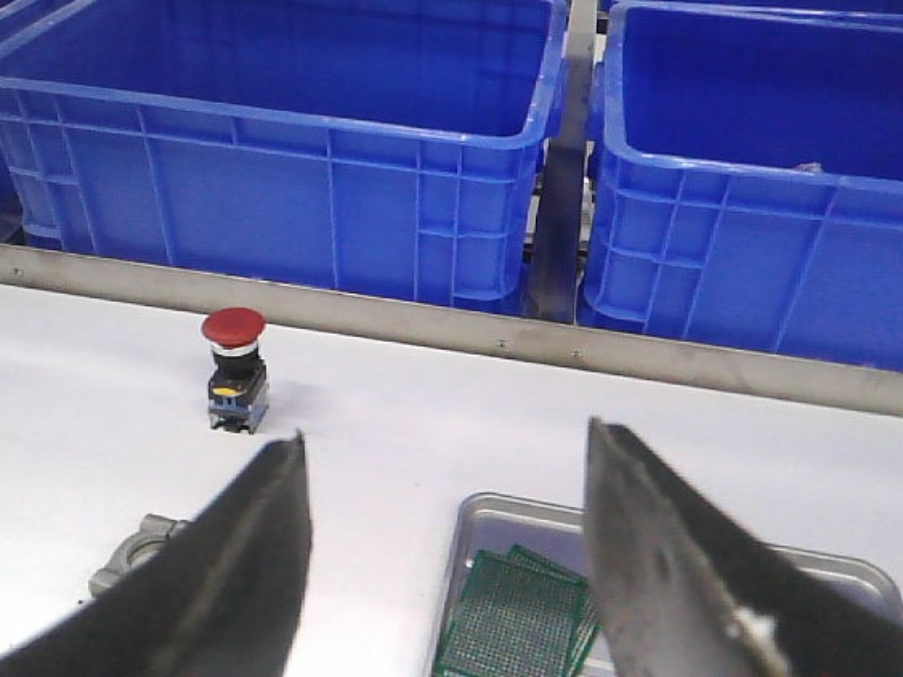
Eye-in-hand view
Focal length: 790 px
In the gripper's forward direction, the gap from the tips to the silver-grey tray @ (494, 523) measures 280 millimetres.
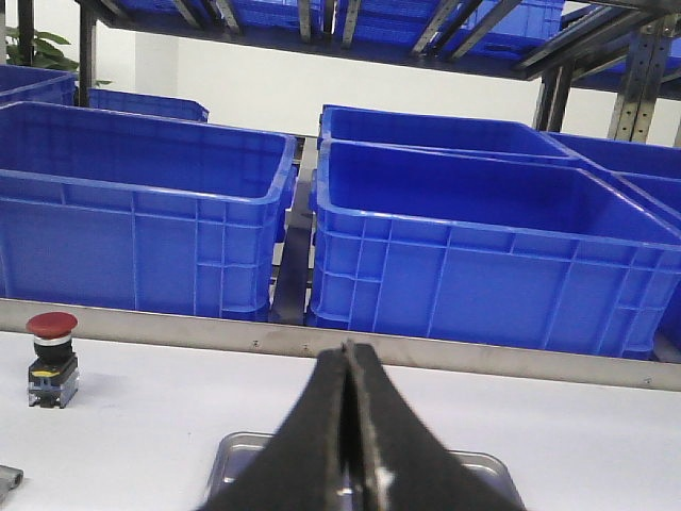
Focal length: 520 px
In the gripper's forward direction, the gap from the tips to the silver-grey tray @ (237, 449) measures 245 millimetres.
